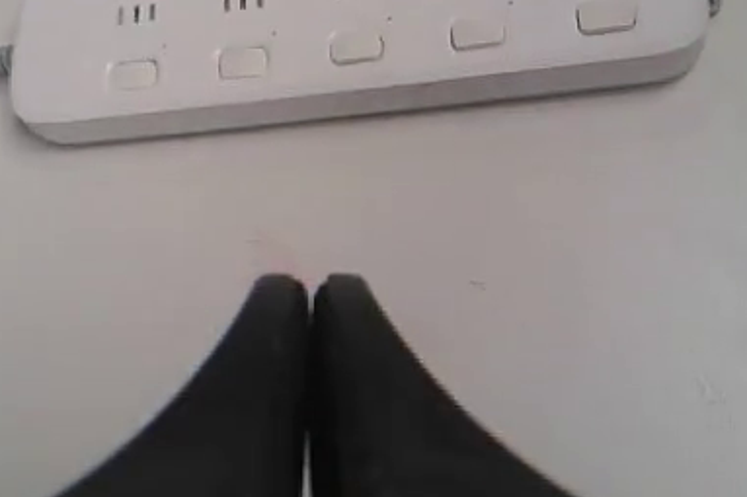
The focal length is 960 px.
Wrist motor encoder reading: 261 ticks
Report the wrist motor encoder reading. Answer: 261 ticks
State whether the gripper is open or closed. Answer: Nearly fully closed
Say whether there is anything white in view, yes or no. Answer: Yes, there is.
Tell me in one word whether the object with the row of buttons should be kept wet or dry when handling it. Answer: Dry
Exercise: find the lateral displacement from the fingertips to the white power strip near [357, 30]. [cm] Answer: right by 2.1 centimetres
